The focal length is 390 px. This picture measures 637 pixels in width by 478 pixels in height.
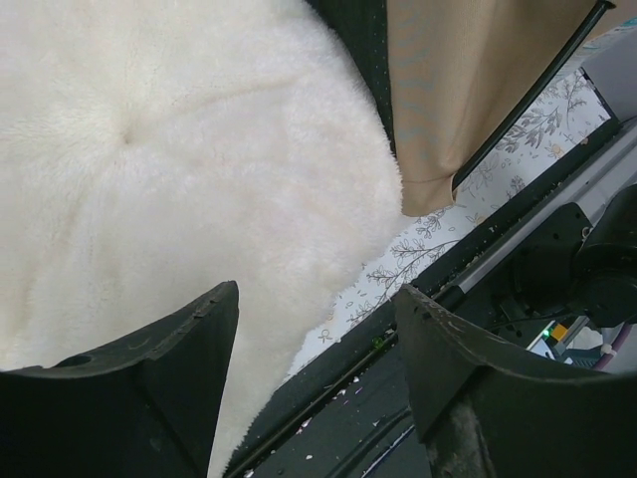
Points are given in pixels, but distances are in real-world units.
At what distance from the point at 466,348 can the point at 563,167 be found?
41.6 centimetres

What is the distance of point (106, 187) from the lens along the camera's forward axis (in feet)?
0.655

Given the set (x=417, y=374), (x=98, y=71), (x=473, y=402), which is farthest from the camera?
(x=98, y=71)

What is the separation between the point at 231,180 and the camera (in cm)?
19.7

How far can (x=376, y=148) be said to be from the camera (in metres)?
0.228

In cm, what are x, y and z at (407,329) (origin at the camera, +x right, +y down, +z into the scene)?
(3.0, 3.0, 13.3)

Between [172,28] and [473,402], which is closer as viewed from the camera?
[473,402]

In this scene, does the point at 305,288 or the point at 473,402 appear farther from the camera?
the point at 305,288

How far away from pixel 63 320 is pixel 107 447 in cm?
13.0

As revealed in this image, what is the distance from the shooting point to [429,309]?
4.48 inches

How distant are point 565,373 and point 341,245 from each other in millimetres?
151

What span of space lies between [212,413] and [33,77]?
18.6 centimetres

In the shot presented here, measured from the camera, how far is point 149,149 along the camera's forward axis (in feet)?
0.715

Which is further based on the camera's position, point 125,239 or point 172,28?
point 172,28

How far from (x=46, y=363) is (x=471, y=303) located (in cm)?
30.4

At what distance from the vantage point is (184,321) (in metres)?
0.102

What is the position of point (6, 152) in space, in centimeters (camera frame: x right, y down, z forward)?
(-14.8, -4.2, 18.1)

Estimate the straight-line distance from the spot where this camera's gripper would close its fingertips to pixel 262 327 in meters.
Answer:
0.048

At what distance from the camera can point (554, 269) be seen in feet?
1.019

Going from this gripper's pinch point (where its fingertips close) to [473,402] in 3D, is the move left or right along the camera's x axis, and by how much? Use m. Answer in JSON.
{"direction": "right", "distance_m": 0.032}

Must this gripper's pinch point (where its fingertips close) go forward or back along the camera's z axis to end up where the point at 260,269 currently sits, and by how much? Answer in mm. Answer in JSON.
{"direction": "forward", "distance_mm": 33}

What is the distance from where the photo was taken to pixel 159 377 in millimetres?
79

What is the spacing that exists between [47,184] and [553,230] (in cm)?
41.2

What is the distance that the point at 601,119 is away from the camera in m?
0.448

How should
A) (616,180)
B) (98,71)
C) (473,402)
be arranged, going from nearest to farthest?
(473,402)
(98,71)
(616,180)

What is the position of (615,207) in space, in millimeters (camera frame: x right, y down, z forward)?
(209, -25, 272)

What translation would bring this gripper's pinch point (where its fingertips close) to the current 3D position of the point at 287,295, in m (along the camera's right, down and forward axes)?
(-0.014, 0.006, 0.039)
